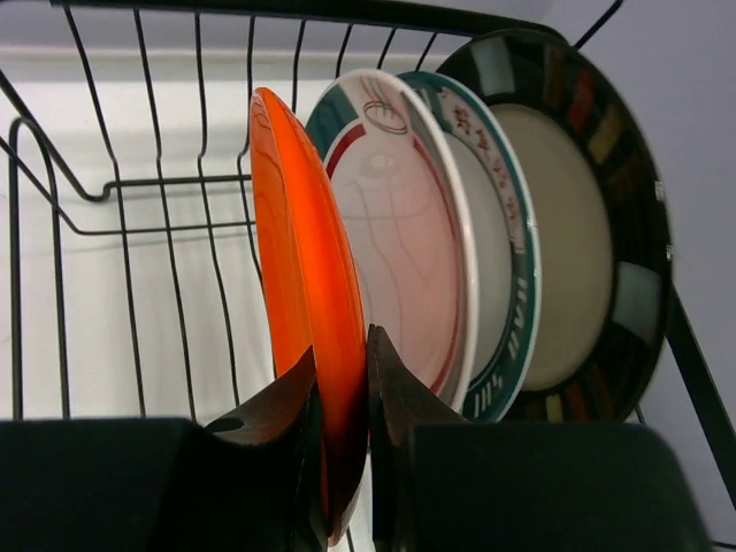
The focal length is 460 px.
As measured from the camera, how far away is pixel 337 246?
10.6 centimetres

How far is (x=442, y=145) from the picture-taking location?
165 mm

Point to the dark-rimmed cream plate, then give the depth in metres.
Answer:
[575, 253], 0.200 metres

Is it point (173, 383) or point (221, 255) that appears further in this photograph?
point (221, 255)

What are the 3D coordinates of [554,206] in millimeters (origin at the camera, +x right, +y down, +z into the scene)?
(84, -33, 207)

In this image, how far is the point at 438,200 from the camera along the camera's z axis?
0.190 m

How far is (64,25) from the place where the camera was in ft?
1.090

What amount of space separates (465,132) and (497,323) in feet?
0.277

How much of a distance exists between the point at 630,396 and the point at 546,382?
0.172 ft

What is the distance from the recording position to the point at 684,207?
1.175 ft

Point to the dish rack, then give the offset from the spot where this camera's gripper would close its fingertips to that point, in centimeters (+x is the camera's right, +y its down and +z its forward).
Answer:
(115, 184), offset (-17.0, -8.4, 16.0)

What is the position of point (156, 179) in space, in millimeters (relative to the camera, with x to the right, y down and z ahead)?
(-151, -70, 319)

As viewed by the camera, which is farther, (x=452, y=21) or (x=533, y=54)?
(x=452, y=21)

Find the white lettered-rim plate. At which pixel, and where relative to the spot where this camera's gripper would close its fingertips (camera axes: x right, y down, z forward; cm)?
(506,288), offset (6.1, -1.6, 3.9)

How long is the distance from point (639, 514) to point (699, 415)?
261 millimetres

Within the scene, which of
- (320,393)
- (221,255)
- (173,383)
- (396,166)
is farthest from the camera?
(221,255)

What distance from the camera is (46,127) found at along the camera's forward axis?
0.316m

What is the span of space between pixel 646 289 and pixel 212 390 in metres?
0.251

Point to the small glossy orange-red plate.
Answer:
(301, 265)

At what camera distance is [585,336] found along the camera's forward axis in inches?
7.92

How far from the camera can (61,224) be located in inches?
11.72
